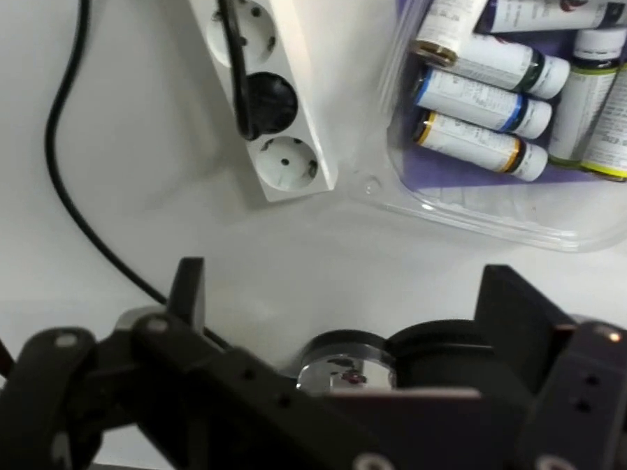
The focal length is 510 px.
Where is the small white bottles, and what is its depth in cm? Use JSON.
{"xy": [473, 141], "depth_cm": 30.4}
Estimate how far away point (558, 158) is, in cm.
29.9
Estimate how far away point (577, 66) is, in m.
0.27
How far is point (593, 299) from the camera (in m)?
0.38
